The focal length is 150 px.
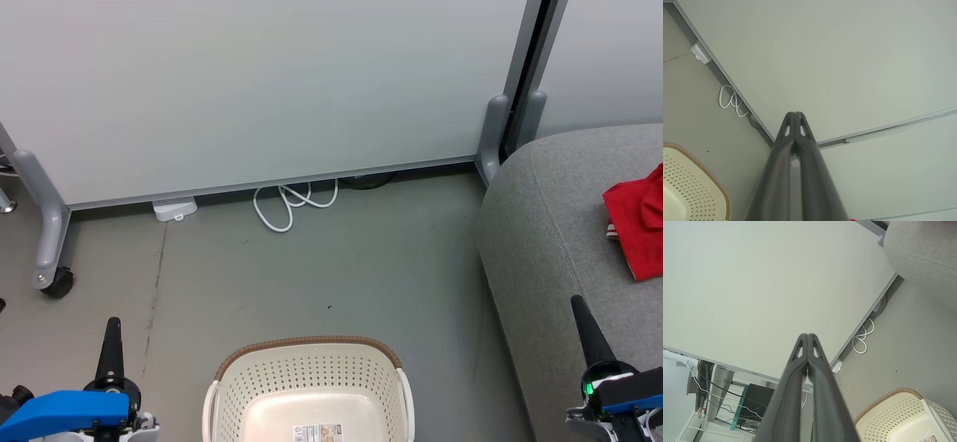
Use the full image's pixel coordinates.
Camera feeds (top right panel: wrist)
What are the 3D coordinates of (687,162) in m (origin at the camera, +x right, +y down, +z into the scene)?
(-0.310, 0.131, 0.350)

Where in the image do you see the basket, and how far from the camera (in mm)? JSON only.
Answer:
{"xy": [664, 184], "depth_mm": 374}

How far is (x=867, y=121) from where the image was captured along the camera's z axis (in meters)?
0.84

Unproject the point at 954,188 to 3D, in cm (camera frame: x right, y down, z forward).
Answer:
(108.8, 58.7, 115.0)

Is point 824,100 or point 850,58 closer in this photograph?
point 850,58

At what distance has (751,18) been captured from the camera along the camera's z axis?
55.5cm

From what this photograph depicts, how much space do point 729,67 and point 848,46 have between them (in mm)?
541

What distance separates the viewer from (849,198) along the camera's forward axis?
4.231ft

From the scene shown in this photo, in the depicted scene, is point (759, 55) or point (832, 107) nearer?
point (759, 55)

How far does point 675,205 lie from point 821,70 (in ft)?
2.27

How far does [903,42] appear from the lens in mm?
611

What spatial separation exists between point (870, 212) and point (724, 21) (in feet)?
5.87

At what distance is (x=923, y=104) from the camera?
77.6cm

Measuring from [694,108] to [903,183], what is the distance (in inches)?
54.67

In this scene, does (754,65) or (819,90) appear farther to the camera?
(819,90)

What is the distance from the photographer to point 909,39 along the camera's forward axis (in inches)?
23.75

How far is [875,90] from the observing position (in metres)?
0.73

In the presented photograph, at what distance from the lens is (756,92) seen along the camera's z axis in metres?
0.74
